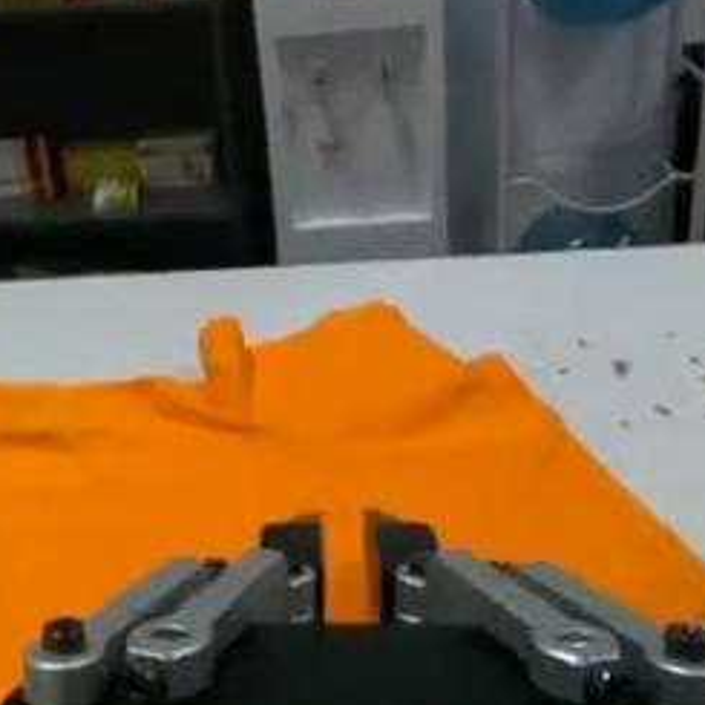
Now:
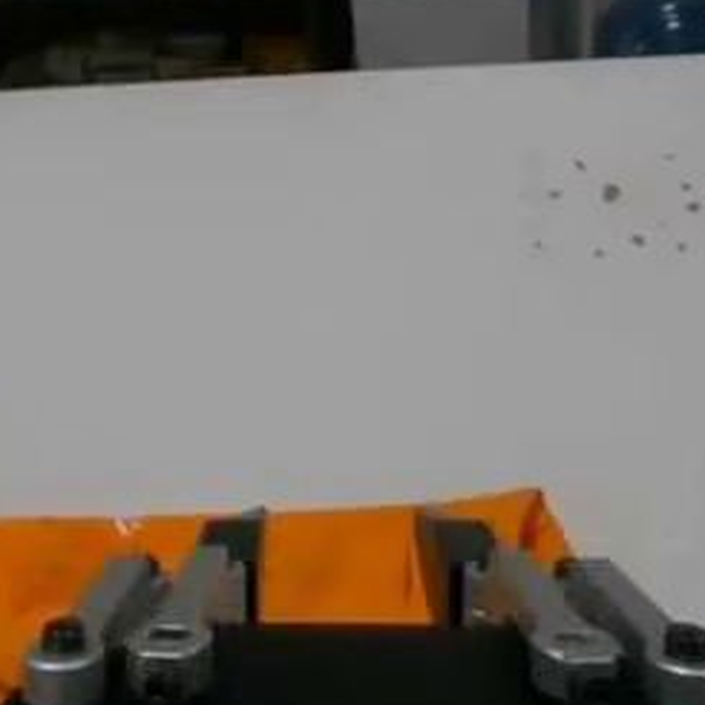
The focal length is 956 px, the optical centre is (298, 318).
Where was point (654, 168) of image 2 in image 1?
[659, 344]
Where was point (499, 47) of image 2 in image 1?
hidden
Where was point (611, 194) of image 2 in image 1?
[621, 369]
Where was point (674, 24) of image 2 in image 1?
hidden
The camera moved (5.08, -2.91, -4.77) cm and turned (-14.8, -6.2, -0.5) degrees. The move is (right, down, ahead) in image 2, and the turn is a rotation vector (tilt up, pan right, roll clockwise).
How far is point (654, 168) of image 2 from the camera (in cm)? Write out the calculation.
Same point in image 1: (659, 344)
Lens distortion: small
With the camera's turn undone = (659, 344) rotated by (14.8, 6.2, 0.5) degrees = (796, 92)
Parallax in x = 796 - 654 = 142 px
Pixels from centre = 796 - 298 = 498 px
Depth = (focal length * move right - pixels from centre * move ahead) / parallax = (956 * 5.08 - 498 * (-4.77)) / 142 = (4856.48 - (-2375.46)) / 142 = 7231.94 / 142 = 50.9 cm
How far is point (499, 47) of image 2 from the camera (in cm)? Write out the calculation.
Same point in image 1: hidden, so can't triangulate
Depth: about 159.1 cm
